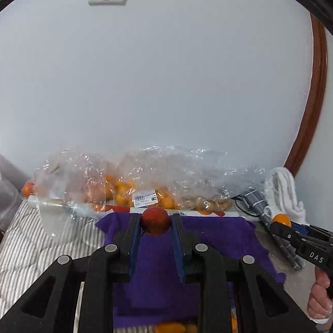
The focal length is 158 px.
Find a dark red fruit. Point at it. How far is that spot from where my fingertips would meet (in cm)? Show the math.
Where the fingertips would meet: at (155, 218), depth: about 13.1 cm
Dark red fruit: at (155, 221), depth: about 11.5 cm
Ahead = object depth - fingertip depth = 11.5 - 13.1 = -1.6 cm
Right of the fingertips: about 0.0 cm
Down from the fingertips: about -0.2 cm
Straight-line distance = sqrt(ahead^2 + right^2 + down^2) = sqrt((-1.6)^2 + 0.0^2 + (-0.2)^2) = 1.6 cm
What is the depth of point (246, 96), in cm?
35.9
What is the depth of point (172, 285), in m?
0.223
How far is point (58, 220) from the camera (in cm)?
28.2
